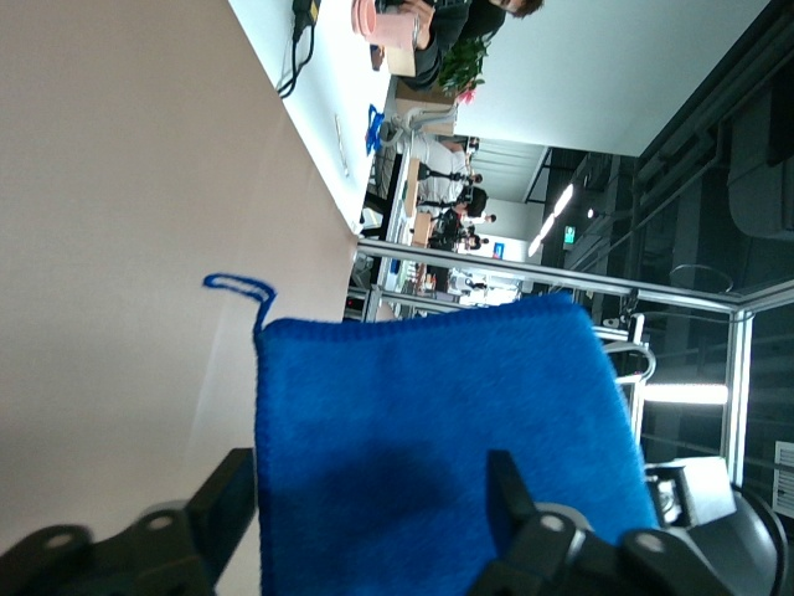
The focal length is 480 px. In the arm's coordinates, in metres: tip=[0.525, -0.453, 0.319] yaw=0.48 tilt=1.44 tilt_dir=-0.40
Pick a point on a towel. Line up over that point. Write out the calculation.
Towel: pixel (436, 421)
Going straight down, the gripper lands at: (370, 485)
Error right in the image ≈ 0.025 m
Error up in the image ≈ 0.004 m
Image right, in the arm's axes = (cos(yaw), sin(yaw)) = (cos(0.48), sin(0.48)) = (0.887, 0.462)
Image up, in the arm's axes = (-sin(yaw), cos(yaw)) = (-0.462, 0.887)
Move = error right * image right + error up * image up = 0.025 * (0.887, 0.462) + 0.004 * (-0.462, 0.887) = (0.020, 0.015) m
Target = tip + move = (0.525, -0.453) + (0.020, 0.015) = (0.545, -0.438) m
Length of the move = sqrt(0.020^2 + 0.015^2) = 0.025 m
Lined up already (within 0.02 m)? 0.025 >= 0.02, so no
